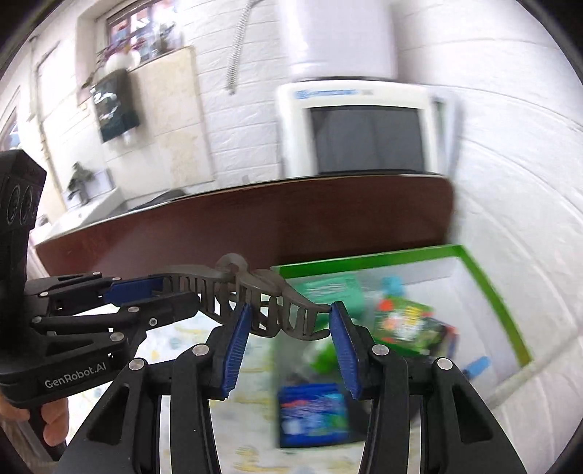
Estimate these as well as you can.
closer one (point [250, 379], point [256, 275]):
point [256, 275]
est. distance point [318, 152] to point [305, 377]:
24.7 cm
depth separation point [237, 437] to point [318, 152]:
7.8 cm
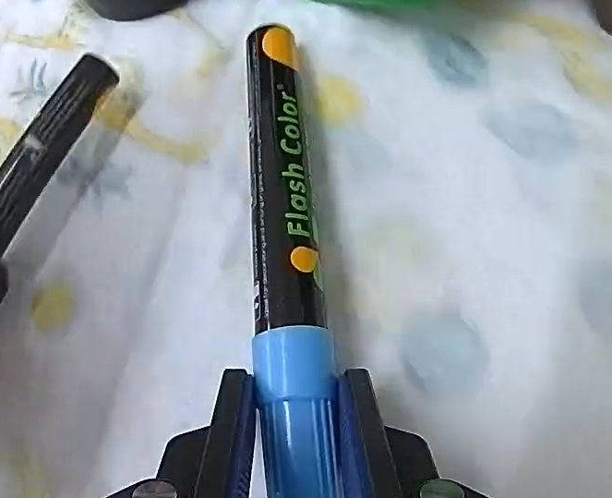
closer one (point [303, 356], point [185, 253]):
point [303, 356]
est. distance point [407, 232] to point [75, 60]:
13.8 cm
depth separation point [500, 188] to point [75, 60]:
5.0 cm
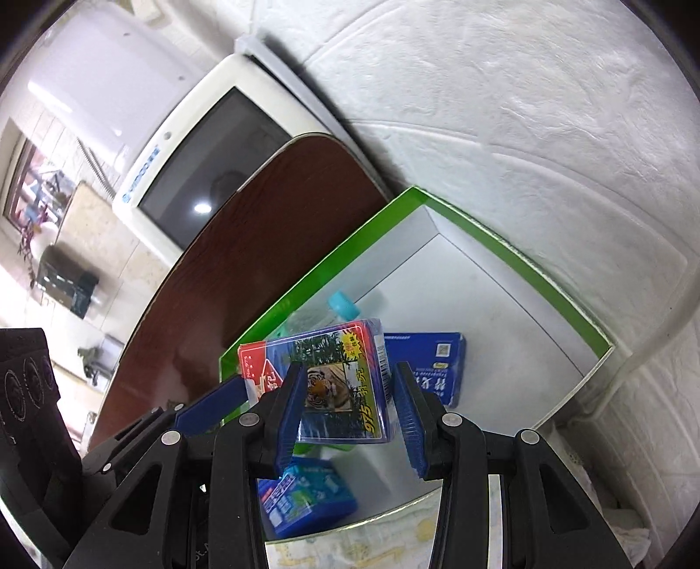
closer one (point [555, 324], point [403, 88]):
point [403, 88]
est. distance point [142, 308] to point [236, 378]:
85.5 cm
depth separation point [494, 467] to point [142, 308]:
65.8 cm
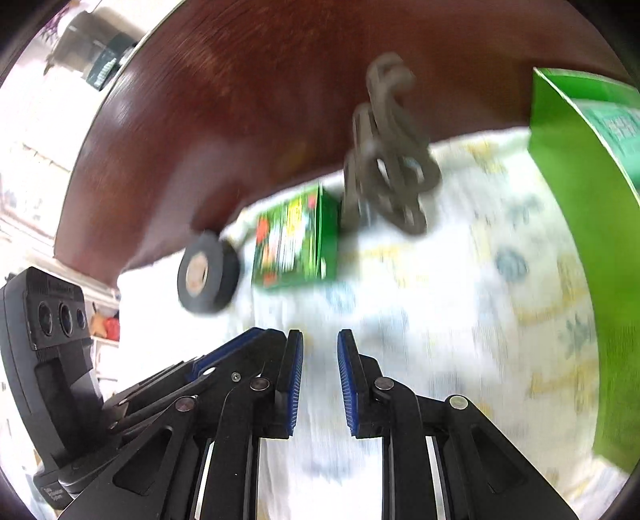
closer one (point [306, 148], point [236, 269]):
point [306, 148]
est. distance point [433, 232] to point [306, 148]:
9.0 cm
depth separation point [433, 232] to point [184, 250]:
9.5 cm
